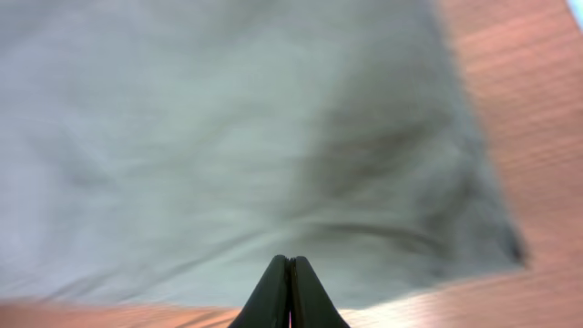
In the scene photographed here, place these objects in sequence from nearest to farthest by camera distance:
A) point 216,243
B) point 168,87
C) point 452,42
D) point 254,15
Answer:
point 452,42 < point 254,15 < point 168,87 < point 216,243

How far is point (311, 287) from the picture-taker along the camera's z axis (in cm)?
7.0

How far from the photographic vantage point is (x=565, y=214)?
0.639 feet

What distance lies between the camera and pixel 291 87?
8.25 inches

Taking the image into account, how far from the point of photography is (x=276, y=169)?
0.230 m

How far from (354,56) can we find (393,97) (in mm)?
38

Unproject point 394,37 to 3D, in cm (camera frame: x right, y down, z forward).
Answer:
(6.8, -8.0, 18.7)

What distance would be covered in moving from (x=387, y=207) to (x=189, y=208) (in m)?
0.165

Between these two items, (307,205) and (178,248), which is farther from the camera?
(178,248)

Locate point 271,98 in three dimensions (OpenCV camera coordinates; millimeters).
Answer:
(-13, -46, 215)

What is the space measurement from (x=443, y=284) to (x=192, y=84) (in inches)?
9.73

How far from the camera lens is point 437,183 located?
207 millimetres

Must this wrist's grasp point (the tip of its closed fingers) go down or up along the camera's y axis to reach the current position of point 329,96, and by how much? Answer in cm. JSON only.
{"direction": "up", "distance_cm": 8.1}

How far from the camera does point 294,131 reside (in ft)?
0.716

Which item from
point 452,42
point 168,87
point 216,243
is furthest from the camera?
point 216,243

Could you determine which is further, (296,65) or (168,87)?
(168,87)

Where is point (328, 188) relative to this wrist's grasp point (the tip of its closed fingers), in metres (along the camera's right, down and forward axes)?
(0.030, -0.016, 0.130)

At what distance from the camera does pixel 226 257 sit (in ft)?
0.866

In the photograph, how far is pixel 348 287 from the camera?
0.808 ft

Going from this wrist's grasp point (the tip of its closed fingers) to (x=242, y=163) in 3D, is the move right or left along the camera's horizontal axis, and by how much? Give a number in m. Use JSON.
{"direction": "left", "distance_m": 0.036}

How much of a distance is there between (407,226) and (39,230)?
359 millimetres

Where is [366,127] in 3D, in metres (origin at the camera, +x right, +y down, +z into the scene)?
(0.054, -0.025, 0.207)

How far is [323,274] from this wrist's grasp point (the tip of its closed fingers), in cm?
16.6

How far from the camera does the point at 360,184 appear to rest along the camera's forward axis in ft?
0.719

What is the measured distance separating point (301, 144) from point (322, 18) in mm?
86

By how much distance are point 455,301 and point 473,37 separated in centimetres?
19.2

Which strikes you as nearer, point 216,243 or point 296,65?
point 296,65
